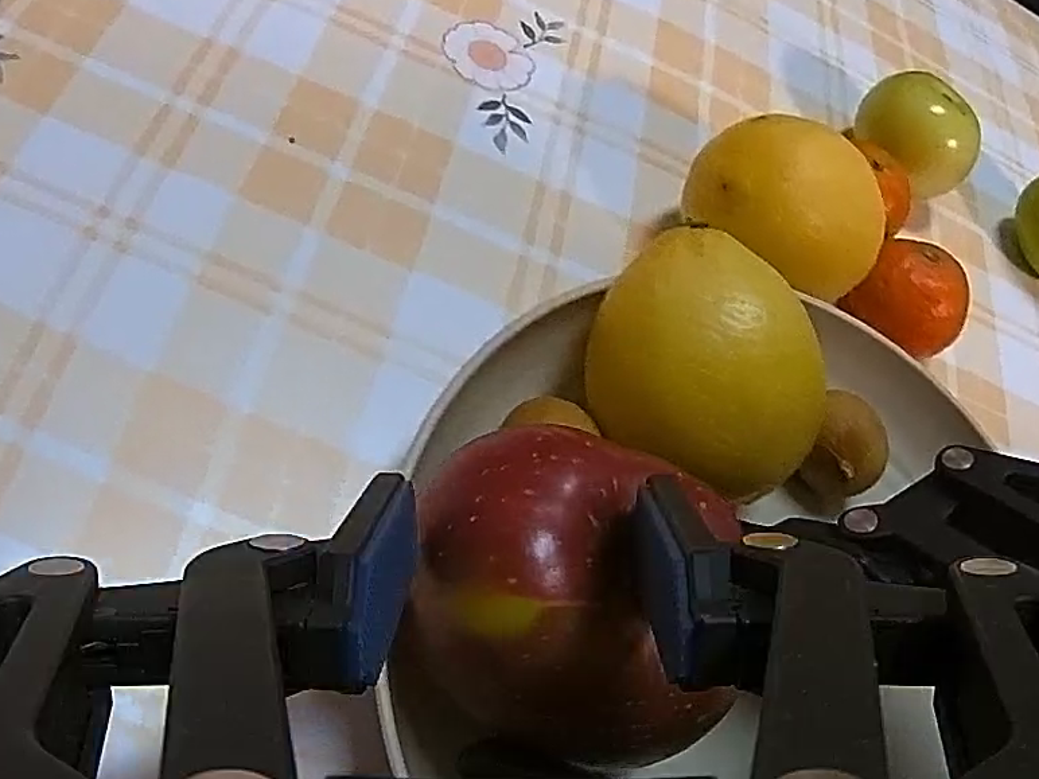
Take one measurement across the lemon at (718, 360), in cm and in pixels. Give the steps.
Real size ≈ 5.5 cm
Endpoints: (602, 304), (822, 411)
Apparent size = √((822 − 602)² + (411 − 304)²) = 245 px
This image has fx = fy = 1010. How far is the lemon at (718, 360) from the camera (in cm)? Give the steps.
Distance from the camera = focal length × real size ÷ apparent size = 1010 × 5.5 ÷ 245 = 22.7 cm
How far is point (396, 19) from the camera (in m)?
0.310
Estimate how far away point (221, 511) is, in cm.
20.2
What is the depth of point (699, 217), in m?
0.275
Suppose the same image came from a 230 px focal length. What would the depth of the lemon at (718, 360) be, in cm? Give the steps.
Distance from the camera = focal length × real size ÷ apparent size = 230 × 5.5 ÷ 245 = 5.2 cm
